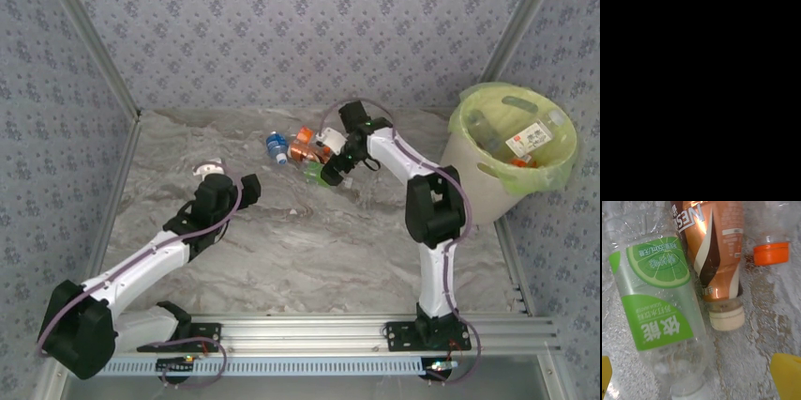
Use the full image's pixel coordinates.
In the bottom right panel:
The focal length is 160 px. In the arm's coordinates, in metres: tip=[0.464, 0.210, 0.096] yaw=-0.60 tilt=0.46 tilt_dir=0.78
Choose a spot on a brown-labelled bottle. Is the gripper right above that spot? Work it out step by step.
Brown-labelled bottle: at (715, 255)
Going straight down, the gripper lands at: (688, 350)
Error right in the picture ≈ 0.022 m
Error up in the picture ≈ 0.070 m
Picture right, in the arm's axes = (cos(yaw), sin(yaw)) = (cos(-0.60), sin(-0.60)) = (0.825, -0.565)
Picture up, in the arm's axes = (-sin(yaw), cos(yaw)) = (0.565, 0.825)
Move = error right * picture right + error up * picture up = 0.022 * (0.825, -0.565) + 0.070 * (0.565, 0.825) = (0.058, 0.045) m
Target = tip + move = (0.464, 0.210) + (0.058, 0.045) = (0.522, 0.255) m
Length of the move = sqrt(0.058^2 + 0.045^2) = 0.073 m
Lined up (within 0.02 m)? 0.073 >= 0.02, so no
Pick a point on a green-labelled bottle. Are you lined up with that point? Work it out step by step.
Green-labelled bottle: at (660, 326)
Going straight down, the gripper lands at: (688, 350)
Error right in the picture ≈ -0.019 m
Error up in the picture ≈ 0.019 m
Picture right, in the arm's axes = (cos(yaw), sin(yaw)) = (cos(-0.60), sin(-0.60)) = (0.825, -0.565)
Picture up, in the arm's axes = (-sin(yaw), cos(yaw)) = (0.565, 0.825)
Move = error right * picture right + error up * picture up = -0.019 * (0.825, -0.565) + 0.019 * (0.565, 0.825) = (-0.005, 0.026) m
Target = tip + move = (0.464, 0.210) + (-0.005, 0.026) = (0.459, 0.236) m
Length of the move = sqrt((-0.005)^2 + 0.026^2) = 0.026 m
Lined up (within 0.02 m)? 0.026 >= 0.02, so no
